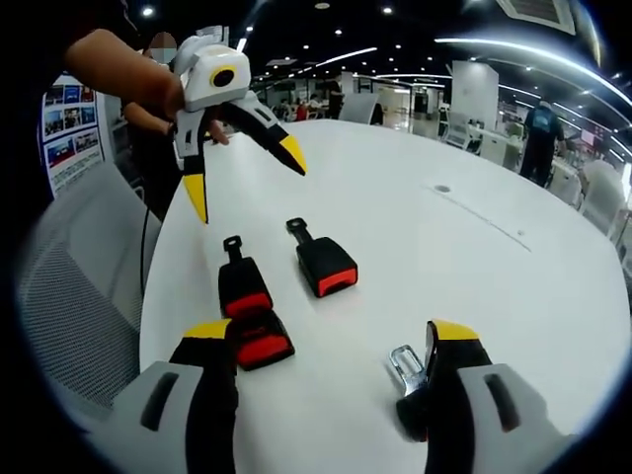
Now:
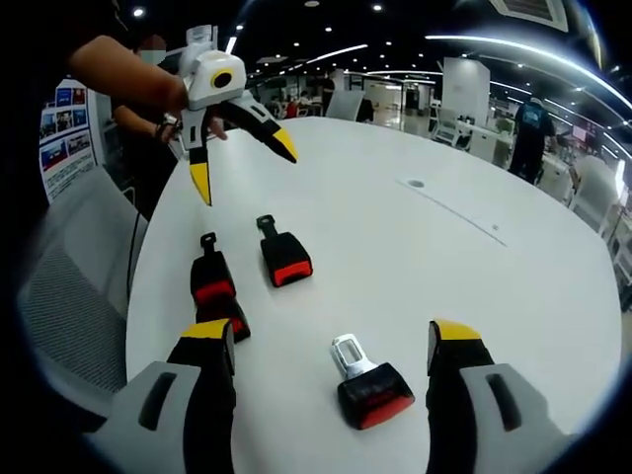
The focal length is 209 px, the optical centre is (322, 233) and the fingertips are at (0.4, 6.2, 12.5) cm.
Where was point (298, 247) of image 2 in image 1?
[341, 253]
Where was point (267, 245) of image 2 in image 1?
[304, 251]
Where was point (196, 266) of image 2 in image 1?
[222, 274]
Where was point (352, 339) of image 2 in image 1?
[408, 350]
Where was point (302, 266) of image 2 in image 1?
[348, 274]
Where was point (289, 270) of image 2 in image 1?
[335, 278]
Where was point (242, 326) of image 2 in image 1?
[287, 342]
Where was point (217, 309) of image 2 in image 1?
[257, 324]
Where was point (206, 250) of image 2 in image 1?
[232, 255]
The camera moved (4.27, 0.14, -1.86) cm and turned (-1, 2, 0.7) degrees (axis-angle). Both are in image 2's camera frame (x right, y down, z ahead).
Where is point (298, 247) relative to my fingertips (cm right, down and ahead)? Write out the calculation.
In image 1: (341, 253)
Lens distortion: small
Without the rotation = (341, 253) rotated by (1, -2, -0.7) degrees = (334, 249)
Parallax in x = 334 - 298 = 36 px
Pixels from centre = 334 - 322 = 12 px
Depth = (focal length · move right - pixels from centre · move ahead) / parallax = (209 · 4.27 - 12 · (-1.86)) / 36 = (892.43 - (-22.32)) / 36 = 914.75 / 36 = 25.4 cm
Right of the camera = (x - centre x) · depth / focal length = (298 - 322) · 25.4 / 209 = -2.9 cm
Down from the camera = (y - centre y) · depth / focal length = (247 - 233) · 25.4 / 209 = 1.7 cm
From the fingertips = (right, down, depth) - fingertips = (-2.9, 1.7, 25.4) - (0.4, 6.2, 12.5) = (-3.3, -4.5, 12.9) cm
Between the fingers? no
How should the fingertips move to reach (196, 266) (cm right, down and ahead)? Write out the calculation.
In image 1: (222, 274)
Lens distortion: too large to triangulate
Depth ≈ 22.4 cm
Right of the camera ≈ -15.7 cm
Down from the camera ≈ 4.0 cm
From the fingertips = (right, down, depth) - fingertips = (-15.7, 4.0, 22.4) - (0.4, 6.2, 12.5) = (-16.1, -2.2, 9.9) cm
Between the fingers? no
